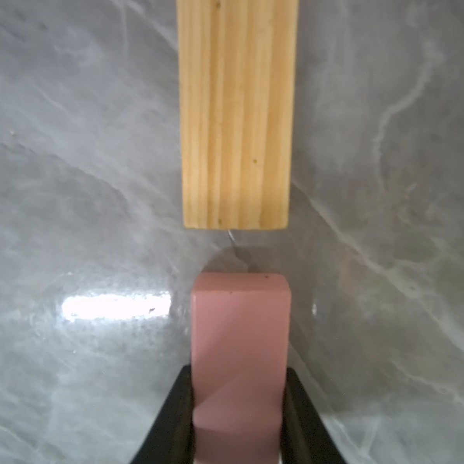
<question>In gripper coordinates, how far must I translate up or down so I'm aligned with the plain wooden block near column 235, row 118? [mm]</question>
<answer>82 millimetres up</answer>
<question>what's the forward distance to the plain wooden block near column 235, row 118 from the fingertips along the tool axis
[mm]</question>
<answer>approximately 10 millimetres</answer>
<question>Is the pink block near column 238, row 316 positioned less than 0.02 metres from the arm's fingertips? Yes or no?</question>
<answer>no</answer>
